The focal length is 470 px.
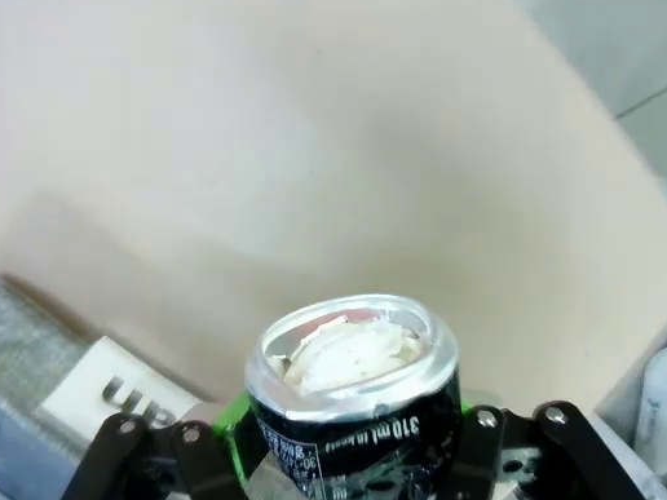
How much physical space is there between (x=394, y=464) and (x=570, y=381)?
0.811 ft

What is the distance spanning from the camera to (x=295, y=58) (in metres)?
0.236

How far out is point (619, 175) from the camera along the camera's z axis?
10.36 inches

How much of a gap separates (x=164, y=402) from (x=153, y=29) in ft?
0.698

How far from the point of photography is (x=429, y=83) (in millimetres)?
243

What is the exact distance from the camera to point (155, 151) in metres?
0.244

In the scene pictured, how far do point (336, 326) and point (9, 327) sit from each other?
0.203 meters

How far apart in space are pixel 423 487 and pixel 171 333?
0.201m

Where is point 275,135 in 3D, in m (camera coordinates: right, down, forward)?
(-0.031, -0.062, 0.246)

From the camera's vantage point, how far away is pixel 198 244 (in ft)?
0.846

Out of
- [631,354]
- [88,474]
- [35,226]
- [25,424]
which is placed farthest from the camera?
[631,354]

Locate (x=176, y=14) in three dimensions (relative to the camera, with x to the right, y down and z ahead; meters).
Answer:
(-0.086, -0.128, 0.225)

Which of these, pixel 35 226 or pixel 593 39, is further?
pixel 593 39

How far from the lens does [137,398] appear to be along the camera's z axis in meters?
0.242

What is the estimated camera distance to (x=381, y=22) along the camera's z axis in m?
0.234

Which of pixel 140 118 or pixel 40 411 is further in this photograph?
pixel 140 118

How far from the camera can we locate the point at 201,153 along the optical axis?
9.66 inches
